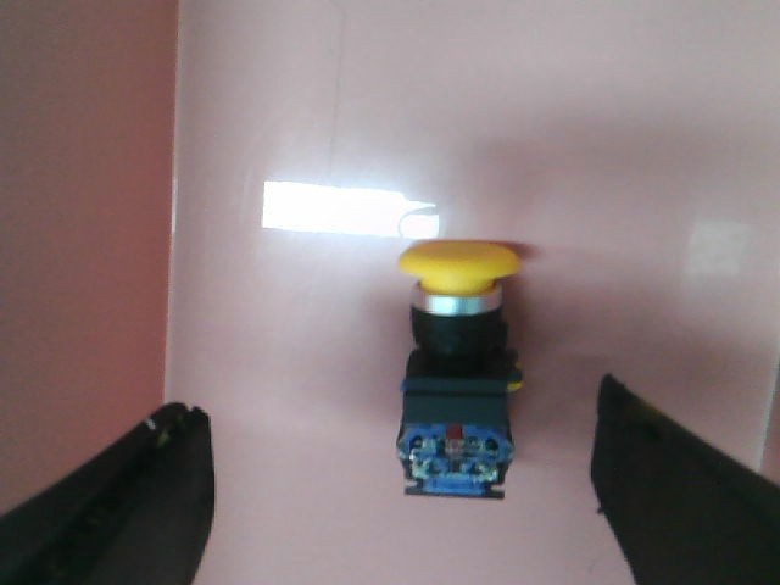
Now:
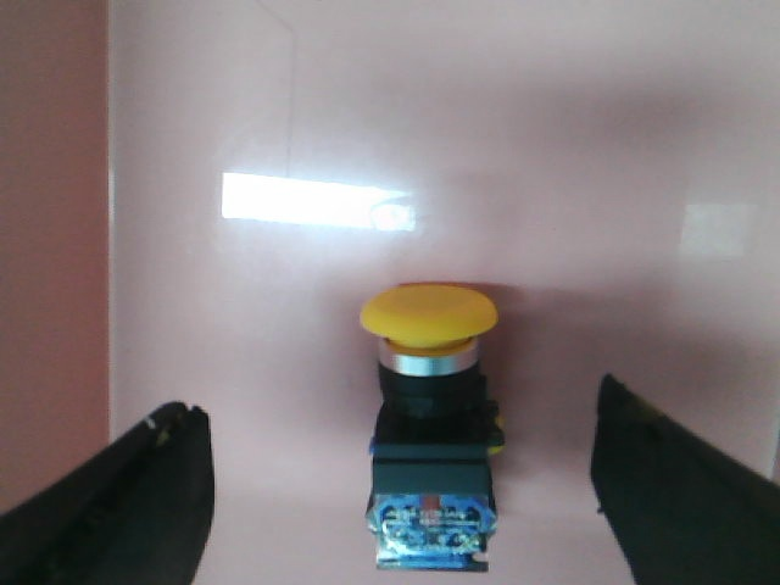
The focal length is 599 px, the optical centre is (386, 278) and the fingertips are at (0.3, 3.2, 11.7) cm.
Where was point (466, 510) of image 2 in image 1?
[486, 440]
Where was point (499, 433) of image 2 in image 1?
[517, 372]
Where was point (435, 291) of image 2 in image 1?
[462, 245]
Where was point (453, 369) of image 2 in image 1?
[479, 310]
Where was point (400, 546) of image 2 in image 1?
[426, 473]
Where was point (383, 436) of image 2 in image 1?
[413, 373]
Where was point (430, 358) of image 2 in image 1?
[458, 299]
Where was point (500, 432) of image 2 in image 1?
[518, 371]
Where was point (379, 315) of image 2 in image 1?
[412, 261]
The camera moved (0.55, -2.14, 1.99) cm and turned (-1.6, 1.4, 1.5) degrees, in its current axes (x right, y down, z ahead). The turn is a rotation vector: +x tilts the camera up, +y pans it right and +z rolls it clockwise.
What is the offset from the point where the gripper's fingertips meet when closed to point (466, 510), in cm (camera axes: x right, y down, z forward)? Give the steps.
Same point in image 1: (486, 440)
Lens distortion: small
With the camera's turn undone = (486, 440) rotated by (1.6, -1.4, -1.5) degrees = (474, 419)
Disparity in y = 419 - 510 = -91 px
Pixels from centre = 419 - 278 = 141 px
Depth = (focal length * move down - pixels from centre * move ahead) / disparity = (599 * (-2.14) - 141 * 1.99) / (-91) = (-1281.86 - 280.59) / (-91) = -1562.45 / (-91) = 17.2 cm
Right of the camera = (x - centre x) * depth / focal length = (466 - 386) * 17.2 / 599 = 2.3 cm
Down from the camera = (y - centre y) * depth / focal length = (510 - 278) * 17.2 / 599 = 6.7 cm
Offset = (right, down, depth) - fingertips = (2.3, 6.7, 17.2) - (0.3, 3.2, 11.7) = (2.0, 3.5, 5.5) cm
Between the fingers? no
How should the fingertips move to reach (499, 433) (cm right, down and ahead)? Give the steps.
Same point in image 1: (517, 372)
Lens distortion: small
With the camera's turn undone = (517, 372) rotated by (1.6, -1.4, -1.5) degrees = (503, 351)
Disparity in y = 351 - 433 = -82 px
Pixels from centre = 351 - 278 = 73 px
Depth = (focal length * move down - pixels from centre * move ahead) / disparity = (599 * (-2.14) - 73 * 1.99) / (-82) = (-1281.86 - 145.27) / (-82) = -1427.13 / (-82) = 17.4 cm
Right of the camera = (x - centre x) * depth / focal length = (499 - 386) * 17.4 / 599 = 3.3 cm
Down from the camera = (y - centre y) * depth / focal length = (433 - 278) * 17.4 / 599 = 4.5 cm
Offset = (right, down, depth) - fingertips = (3.3, 4.5, 17.4) - (0.3, 3.2, 11.7) = (3.0, 1.3, 5.7) cm
Between the fingers? no
